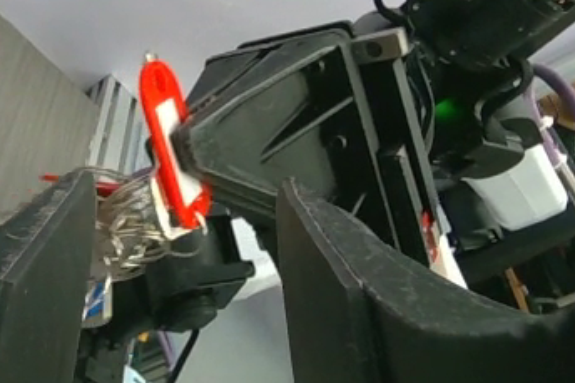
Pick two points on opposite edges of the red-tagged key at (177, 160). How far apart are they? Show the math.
Actual size ≈ 4.8 cm
Edges: (150, 60), (195, 228)
Apparent size = sqrt((195 - 150)^2 + (228 - 60)^2) = 174 px
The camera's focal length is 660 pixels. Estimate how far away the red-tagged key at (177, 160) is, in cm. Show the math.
Distance from the camera = focal length * actual size / apparent size = 660 * 4.8 / 174 = 18.2 cm
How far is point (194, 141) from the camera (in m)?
0.179
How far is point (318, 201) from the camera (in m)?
0.123
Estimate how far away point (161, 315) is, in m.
0.488
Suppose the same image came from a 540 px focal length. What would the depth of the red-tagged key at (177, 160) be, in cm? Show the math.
Distance from the camera = focal length * actual size / apparent size = 540 * 4.8 / 174 = 14.9 cm
